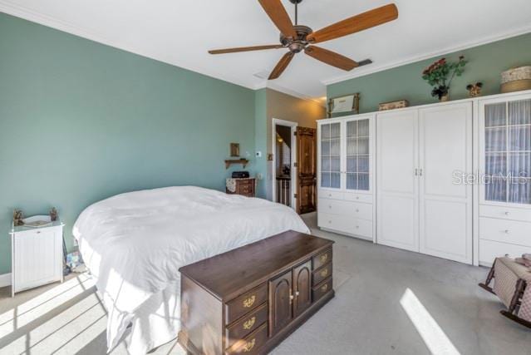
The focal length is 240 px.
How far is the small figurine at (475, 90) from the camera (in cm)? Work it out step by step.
Opposite edges: (465, 87), (482, 87)
Physical size ≈ 21.0 cm
Size in the image = 482 - 465 = 17 px
Distance = focal length × physical size / size in the image = 240 × 21.0 / 17 = 296.5 cm
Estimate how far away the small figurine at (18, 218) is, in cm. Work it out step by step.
Opposite edges: (17, 209), (18, 226)
Physical size ≈ 17.8 cm
Size in the image = √((18 - 17)² + (226 - 209)²) = 17 px
Distance = focal length × physical size / size in the image = 240 × 17.8 / 17 = 251.3 cm
